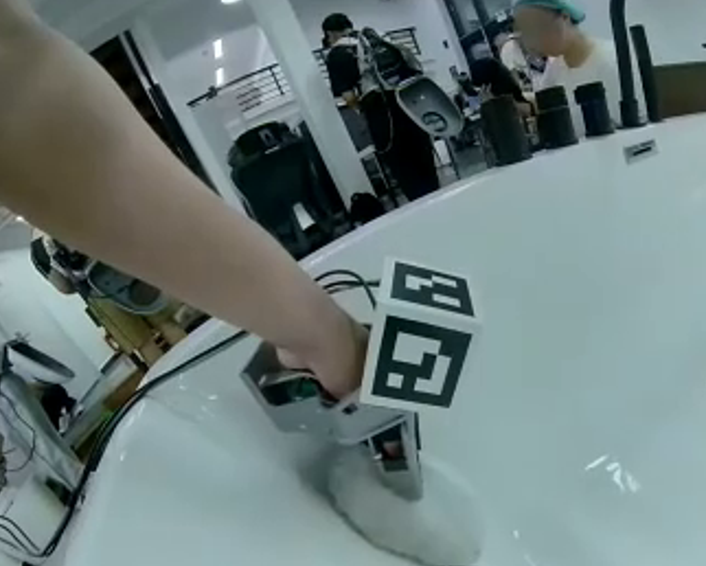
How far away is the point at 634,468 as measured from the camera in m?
0.318

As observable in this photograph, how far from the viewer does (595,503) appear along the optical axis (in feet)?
0.997

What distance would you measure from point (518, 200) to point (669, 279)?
0.356 meters

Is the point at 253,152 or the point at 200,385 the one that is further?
the point at 253,152

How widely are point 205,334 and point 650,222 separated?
2.072ft

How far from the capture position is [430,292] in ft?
0.666

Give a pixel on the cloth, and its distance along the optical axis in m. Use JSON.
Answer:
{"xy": [415, 518], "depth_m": 0.231}

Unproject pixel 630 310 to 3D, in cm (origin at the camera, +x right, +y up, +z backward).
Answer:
(41.8, -1.2, -40.6)

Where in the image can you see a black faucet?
(619, 29)

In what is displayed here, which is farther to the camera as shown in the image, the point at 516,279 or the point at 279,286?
the point at 516,279

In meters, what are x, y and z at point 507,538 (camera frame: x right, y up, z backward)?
(0.194, -0.332, -0.317)

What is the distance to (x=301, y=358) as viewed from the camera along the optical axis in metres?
0.223

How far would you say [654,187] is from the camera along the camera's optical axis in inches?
16.80

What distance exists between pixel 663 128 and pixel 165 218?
70.6cm

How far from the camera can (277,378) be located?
0.239 meters

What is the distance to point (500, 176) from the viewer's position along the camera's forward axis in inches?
14.50

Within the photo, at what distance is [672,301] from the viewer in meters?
0.428

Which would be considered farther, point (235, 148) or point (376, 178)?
point (376, 178)

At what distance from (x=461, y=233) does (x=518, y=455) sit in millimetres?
302
